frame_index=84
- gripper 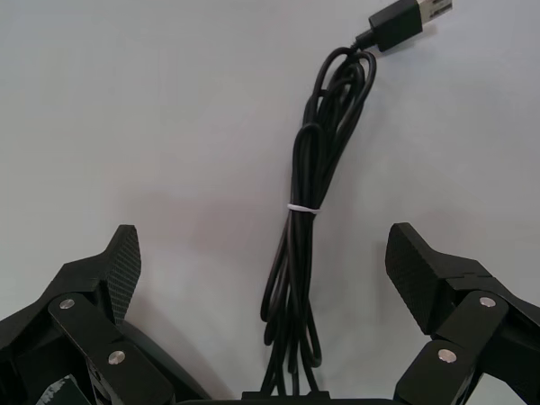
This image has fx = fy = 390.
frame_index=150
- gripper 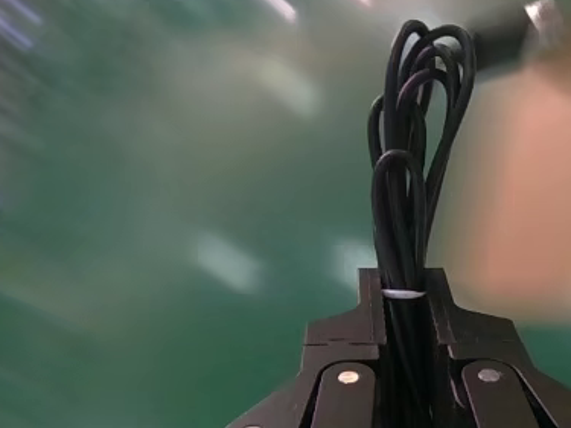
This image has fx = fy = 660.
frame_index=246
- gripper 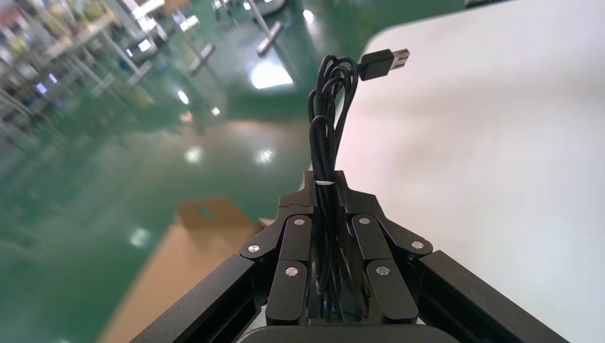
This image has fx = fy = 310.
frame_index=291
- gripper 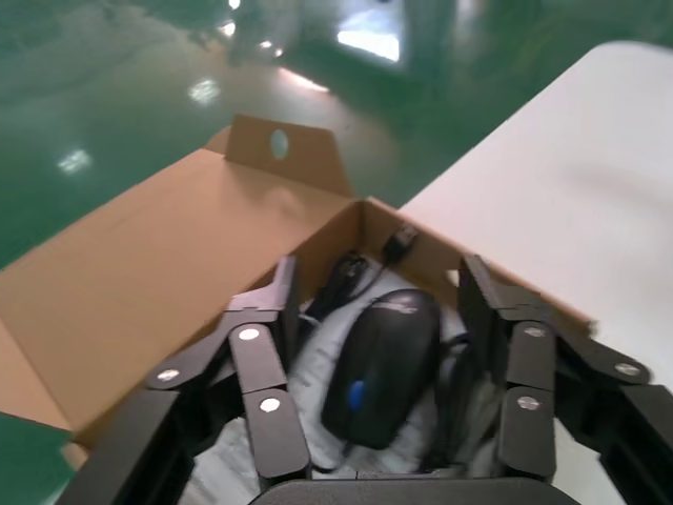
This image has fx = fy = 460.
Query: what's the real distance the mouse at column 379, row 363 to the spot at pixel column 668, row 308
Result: 0.216 m
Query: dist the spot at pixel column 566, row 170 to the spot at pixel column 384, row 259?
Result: 0.208 m
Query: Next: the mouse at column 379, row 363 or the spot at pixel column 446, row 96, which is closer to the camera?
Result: The mouse at column 379, row 363
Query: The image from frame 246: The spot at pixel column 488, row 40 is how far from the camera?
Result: 0.463 m
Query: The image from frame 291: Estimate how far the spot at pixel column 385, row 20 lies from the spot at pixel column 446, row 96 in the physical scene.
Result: 0.246 m
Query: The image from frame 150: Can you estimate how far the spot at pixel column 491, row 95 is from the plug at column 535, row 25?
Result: 0.076 m
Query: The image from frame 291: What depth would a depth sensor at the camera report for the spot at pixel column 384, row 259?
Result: 0.345 m
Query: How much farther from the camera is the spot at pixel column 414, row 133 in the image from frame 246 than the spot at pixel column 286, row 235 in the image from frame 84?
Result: 0.256 m
